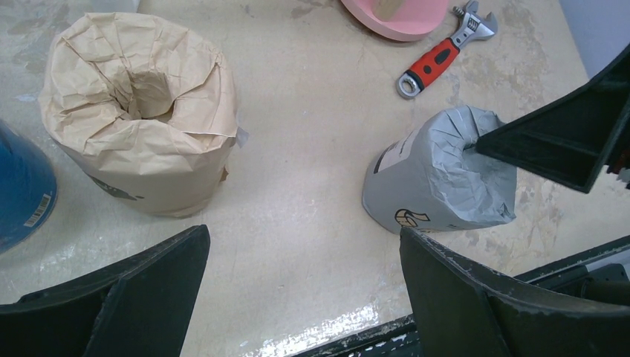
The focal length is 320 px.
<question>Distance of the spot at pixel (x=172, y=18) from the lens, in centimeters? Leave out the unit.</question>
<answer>33.0</answer>
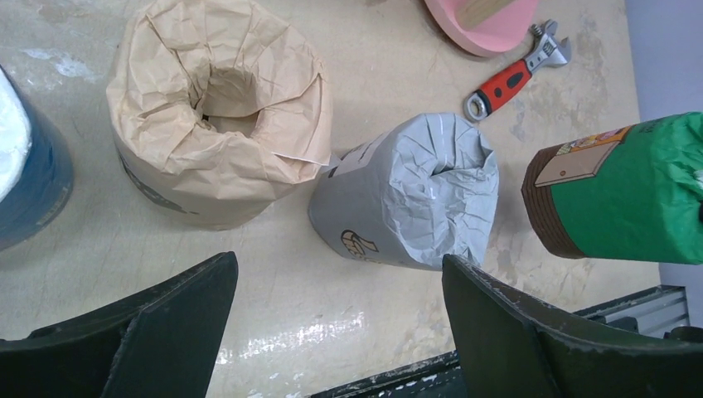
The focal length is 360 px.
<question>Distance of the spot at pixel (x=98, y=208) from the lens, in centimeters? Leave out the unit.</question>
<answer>23.8</answer>
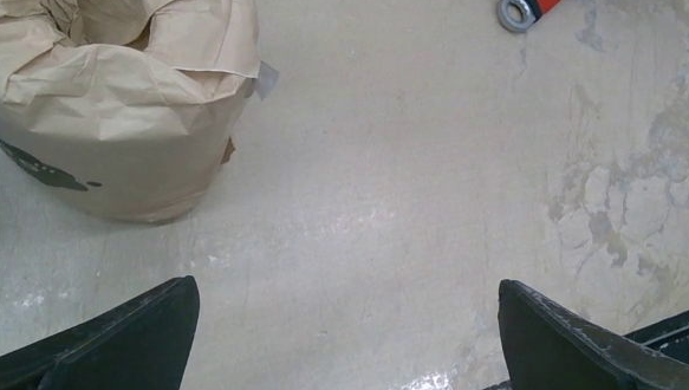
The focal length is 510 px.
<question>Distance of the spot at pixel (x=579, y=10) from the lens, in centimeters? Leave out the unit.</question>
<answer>44.1</answer>
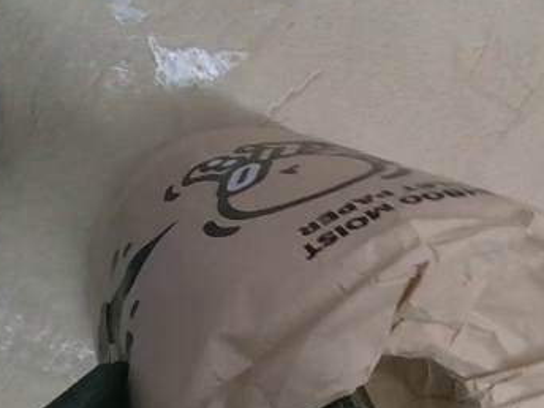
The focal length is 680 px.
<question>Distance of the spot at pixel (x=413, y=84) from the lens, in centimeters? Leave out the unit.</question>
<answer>24.3</answer>
